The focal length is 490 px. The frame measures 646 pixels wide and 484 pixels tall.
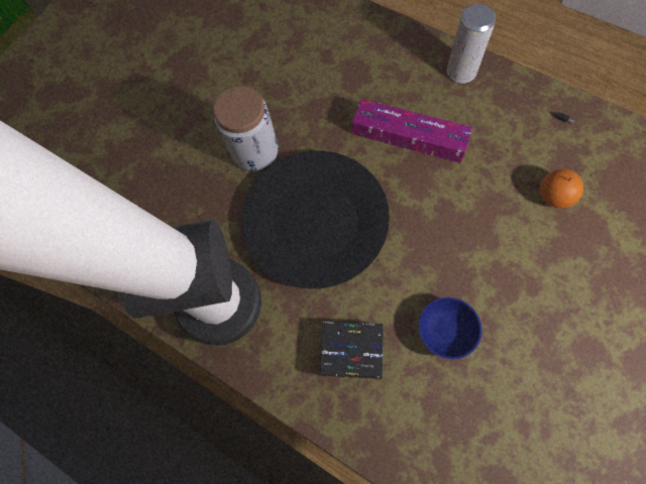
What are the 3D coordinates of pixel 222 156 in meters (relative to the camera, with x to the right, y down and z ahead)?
(-0.176, -0.149, 0.851)

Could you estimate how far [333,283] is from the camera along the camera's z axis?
0.746m

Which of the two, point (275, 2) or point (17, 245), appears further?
point (275, 2)

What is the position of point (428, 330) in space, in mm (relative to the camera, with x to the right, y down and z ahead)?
(157, 131, 724)

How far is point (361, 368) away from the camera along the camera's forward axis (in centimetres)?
68.9

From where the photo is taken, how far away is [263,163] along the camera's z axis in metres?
0.818

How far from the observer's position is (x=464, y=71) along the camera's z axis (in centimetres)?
83.3

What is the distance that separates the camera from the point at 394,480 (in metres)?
0.667

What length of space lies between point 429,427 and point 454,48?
59.9 cm

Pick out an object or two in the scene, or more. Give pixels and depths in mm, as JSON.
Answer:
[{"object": "plate", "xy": [315, 220], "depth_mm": 796}, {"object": "box", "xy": [351, 350], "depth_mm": 699}, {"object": "bowl", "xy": [450, 328], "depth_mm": 725}, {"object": "can", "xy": [470, 42], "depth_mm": 770}]

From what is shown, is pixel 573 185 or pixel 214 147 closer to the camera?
pixel 573 185

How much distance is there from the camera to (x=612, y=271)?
0.741 metres

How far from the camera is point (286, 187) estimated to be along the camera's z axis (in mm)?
817

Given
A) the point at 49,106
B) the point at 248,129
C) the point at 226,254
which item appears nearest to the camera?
the point at 226,254

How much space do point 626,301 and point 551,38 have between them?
1.568 metres

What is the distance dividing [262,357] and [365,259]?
21.6 cm

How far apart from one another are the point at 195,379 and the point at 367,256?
1.049 meters

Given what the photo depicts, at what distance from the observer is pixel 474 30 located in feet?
2.446
